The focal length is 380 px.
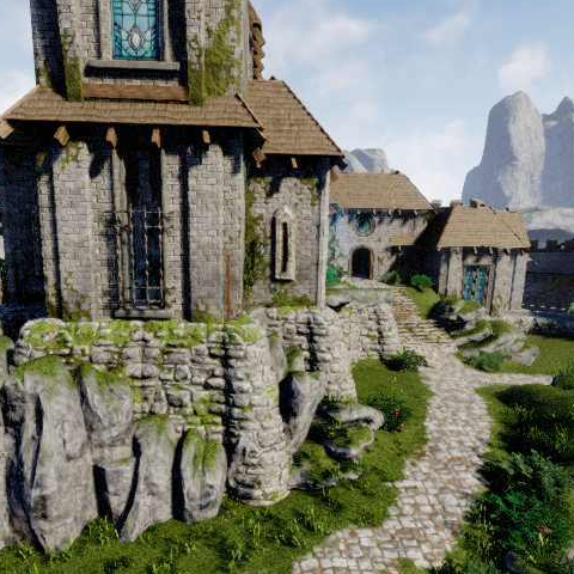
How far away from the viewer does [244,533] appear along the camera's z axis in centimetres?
970

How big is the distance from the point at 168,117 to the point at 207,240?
3.54 metres

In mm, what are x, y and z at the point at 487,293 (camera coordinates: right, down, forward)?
(16037, 628, 31396)

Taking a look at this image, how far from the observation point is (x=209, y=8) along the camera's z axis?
11.2 m

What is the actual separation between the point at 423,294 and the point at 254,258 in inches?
777

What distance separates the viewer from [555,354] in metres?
29.0

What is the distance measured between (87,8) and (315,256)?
10130 mm

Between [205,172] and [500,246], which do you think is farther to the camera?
[500,246]

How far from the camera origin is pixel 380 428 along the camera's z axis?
14486mm

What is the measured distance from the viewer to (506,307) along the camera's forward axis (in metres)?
31.8

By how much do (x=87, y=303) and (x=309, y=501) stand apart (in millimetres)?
8916

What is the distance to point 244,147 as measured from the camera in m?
13.7

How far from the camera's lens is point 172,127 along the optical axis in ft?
35.6

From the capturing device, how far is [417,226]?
109 ft

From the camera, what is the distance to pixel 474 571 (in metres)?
8.55

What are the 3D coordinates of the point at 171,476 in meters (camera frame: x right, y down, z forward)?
(-3.26, 5.37, 10.39)

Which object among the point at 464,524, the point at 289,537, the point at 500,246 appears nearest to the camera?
the point at 289,537

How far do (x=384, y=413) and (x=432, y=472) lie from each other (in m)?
2.93

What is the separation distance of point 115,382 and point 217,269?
4424 millimetres

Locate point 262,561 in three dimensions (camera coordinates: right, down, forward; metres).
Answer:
(-0.60, 6.70, 8.93)

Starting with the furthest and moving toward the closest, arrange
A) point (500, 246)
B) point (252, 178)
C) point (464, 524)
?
point (500, 246) → point (252, 178) → point (464, 524)

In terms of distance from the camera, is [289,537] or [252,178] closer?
[289,537]

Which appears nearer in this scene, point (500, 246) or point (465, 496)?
point (465, 496)
